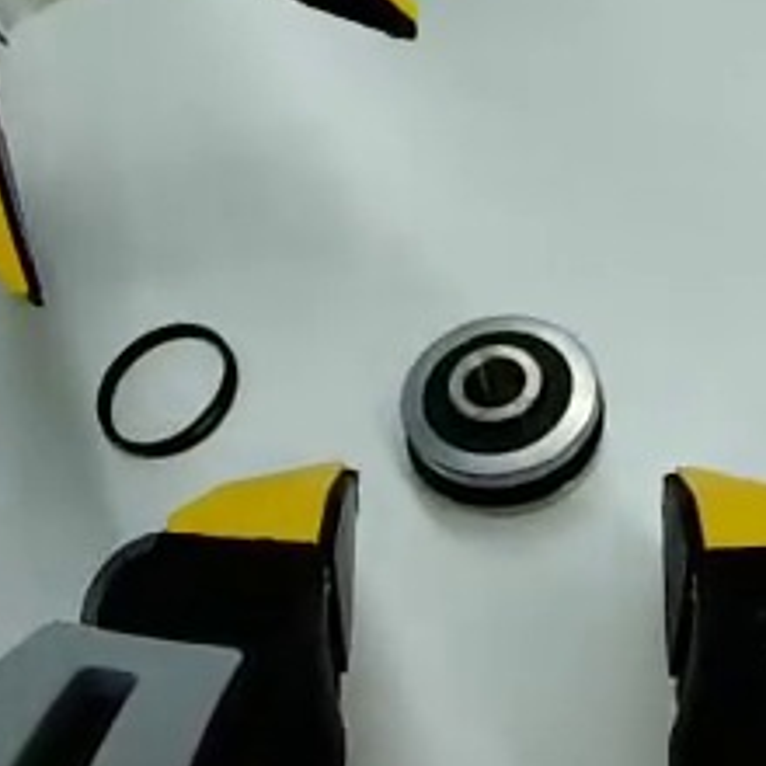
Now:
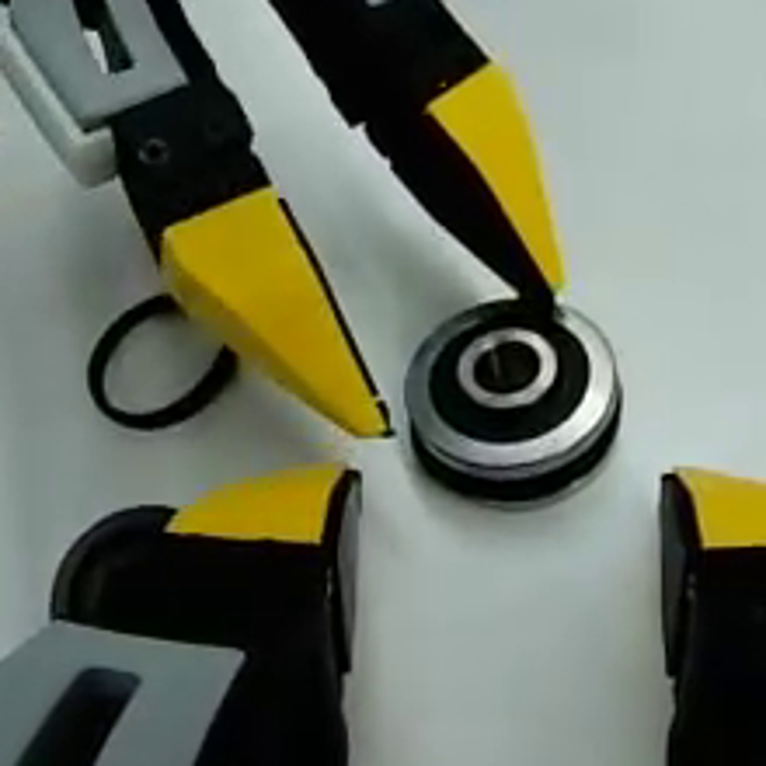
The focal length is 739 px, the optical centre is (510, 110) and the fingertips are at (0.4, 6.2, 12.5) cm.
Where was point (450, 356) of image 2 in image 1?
[441, 374]
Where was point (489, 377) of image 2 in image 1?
[478, 392]
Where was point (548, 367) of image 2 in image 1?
[533, 381]
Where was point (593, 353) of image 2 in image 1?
[576, 365]
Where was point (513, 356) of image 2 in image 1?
[500, 372]
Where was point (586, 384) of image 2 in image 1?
[570, 395]
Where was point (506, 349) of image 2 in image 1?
[493, 365]
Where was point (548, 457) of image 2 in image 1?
[536, 465]
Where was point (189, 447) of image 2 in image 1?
[198, 471]
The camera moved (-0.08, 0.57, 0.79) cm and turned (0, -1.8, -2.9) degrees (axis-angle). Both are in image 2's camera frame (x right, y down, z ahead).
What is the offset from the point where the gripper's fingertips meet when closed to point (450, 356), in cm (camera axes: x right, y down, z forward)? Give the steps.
Match in image 1: (441, 374)
Lens distortion: too large to triangulate
Depth by eye: about 14.2 cm
Right of the camera: about -1.2 cm
Down from the camera: about 4.9 cm
From the fingertips = (right, down, depth) - fingertips = (-1.2, 4.9, 14.2) - (0.4, 6.2, 12.5) = (-1.6, -1.3, 1.7) cm
Between the fingers? no
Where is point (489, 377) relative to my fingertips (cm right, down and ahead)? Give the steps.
Match in image 1: (478, 392)
Lens distortion: too large to triangulate
Depth by eye: about 13.6 cm
Right of the camera: about -0.4 cm
Down from the camera: about 5.2 cm
From the fingertips = (right, down, depth) - fingertips = (-0.4, 5.2, 13.6) - (0.4, 6.2, 12.5) = (-0.8, -1.0, 1.1) cm
Between the fingers? maybe
